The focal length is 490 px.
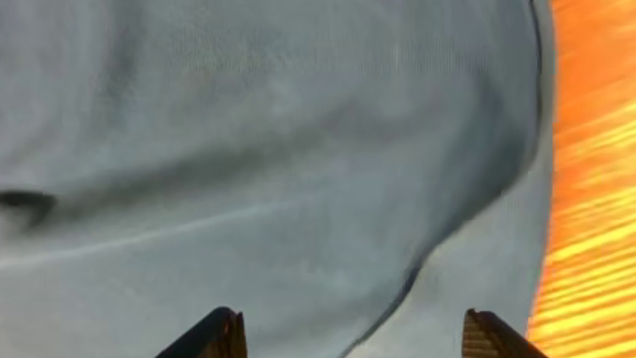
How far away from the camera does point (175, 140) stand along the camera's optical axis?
0.713 feet

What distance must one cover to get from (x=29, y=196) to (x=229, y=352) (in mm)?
201

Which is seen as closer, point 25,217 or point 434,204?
point 434,204

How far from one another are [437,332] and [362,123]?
0.102 metres

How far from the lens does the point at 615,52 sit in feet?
0.513

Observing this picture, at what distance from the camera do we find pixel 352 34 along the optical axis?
0.178 meters

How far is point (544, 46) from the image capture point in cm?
16.2

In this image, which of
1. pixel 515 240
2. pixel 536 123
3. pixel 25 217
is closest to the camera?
pixel 536 123

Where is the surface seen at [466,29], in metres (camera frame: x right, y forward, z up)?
(0.052, 0.167, 0.052)

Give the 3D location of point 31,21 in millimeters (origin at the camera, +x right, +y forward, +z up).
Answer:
(-122, 214, 67)

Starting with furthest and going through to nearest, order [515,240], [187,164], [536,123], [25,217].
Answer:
1. [25,217]
2. [187,164]
3. [515,240]
4. [536,123]

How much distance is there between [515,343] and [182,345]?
0.167 ft

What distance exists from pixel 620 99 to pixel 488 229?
6.9 cm

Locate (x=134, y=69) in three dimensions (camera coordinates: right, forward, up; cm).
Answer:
(-7.6, 20.9, 4.6)

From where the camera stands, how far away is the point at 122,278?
25.5 centimetres

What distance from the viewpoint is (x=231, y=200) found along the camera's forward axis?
0.222m

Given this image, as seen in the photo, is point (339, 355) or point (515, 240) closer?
point (515, 240)

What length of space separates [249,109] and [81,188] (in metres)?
0.097

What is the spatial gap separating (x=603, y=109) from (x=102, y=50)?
19.8cm

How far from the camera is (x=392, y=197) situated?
0.658 feet

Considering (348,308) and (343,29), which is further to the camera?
(348,308)

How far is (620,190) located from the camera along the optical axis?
17.5 centimetres

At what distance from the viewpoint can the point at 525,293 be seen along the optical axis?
20.1 centimetres
